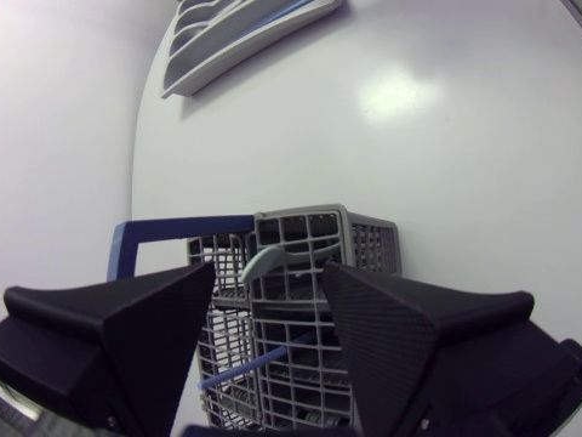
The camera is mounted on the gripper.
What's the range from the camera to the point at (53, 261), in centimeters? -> Approx. 43 centimeters
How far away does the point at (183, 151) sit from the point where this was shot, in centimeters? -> Approx. 46 centimeters
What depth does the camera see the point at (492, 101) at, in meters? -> Approx. 0.18 meters
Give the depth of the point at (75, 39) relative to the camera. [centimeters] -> Approx. 49 centimeters
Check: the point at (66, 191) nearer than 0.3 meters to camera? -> No
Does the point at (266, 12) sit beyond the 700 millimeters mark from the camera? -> No
